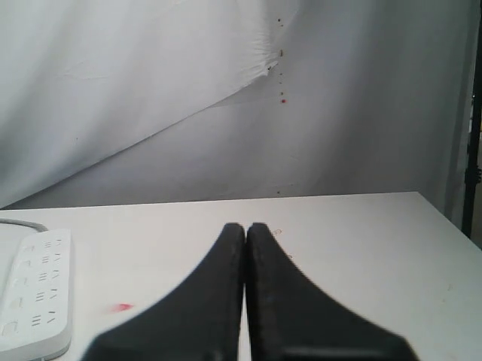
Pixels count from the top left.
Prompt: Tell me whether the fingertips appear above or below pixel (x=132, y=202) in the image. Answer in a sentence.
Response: In the image, the fingertips are below pixel (x=132, y=202).

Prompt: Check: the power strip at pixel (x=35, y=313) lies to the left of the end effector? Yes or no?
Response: yes

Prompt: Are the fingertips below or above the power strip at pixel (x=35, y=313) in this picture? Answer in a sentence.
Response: In the picture, the fingertips are above the power strip at pixel (x=35, y=313).

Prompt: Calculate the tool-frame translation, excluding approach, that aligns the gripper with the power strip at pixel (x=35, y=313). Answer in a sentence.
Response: To line the gripper up with the power strip at pixel (x=35, y=313) in its own frame, it should move 22.2 cm to the left and 22.1 cm down.

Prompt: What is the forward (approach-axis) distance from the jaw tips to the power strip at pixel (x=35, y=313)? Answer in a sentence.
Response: In the gripper's forward direction, the gap from the tips to the power strip at pixel (x=35, y=313) measures 22.7 cm.

